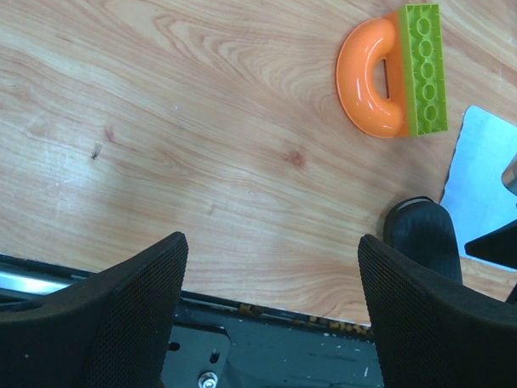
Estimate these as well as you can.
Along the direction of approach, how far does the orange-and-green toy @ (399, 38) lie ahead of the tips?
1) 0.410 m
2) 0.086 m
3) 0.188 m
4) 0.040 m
3) 0.188 m
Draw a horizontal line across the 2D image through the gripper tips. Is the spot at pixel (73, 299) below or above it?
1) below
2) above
1) below
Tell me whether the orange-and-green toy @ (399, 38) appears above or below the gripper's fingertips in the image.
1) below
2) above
2) above
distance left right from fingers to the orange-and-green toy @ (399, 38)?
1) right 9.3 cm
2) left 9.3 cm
1) right 9.3 cm
